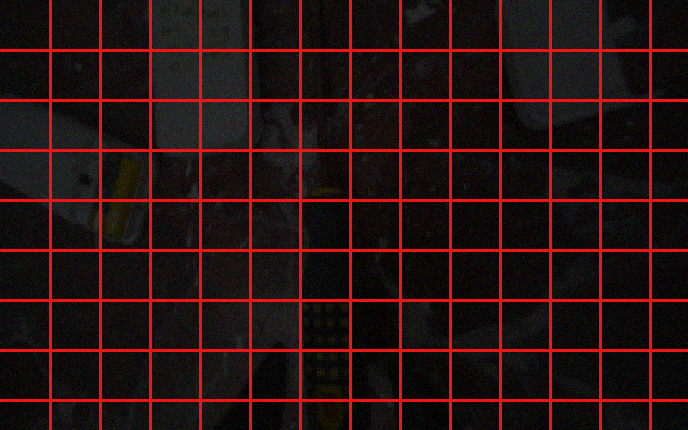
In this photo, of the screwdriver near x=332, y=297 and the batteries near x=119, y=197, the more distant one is the batteries.
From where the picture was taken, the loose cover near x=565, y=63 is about 88 millimeters away.
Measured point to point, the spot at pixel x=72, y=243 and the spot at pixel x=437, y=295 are 235 millimeters apart.
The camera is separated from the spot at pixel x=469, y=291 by 103 millimeters.
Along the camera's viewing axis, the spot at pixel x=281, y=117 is 125 millimeters out.
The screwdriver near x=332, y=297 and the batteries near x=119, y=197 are 135 millimeters apart.
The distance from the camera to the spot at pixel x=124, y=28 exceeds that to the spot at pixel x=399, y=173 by 43 millimeters.
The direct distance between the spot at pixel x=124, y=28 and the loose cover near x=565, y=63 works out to 234 millimeters.
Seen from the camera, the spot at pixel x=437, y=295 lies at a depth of 106 millimeters.
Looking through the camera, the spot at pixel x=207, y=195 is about 137 millimeters away.
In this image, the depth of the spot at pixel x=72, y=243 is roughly 167 millimeters.
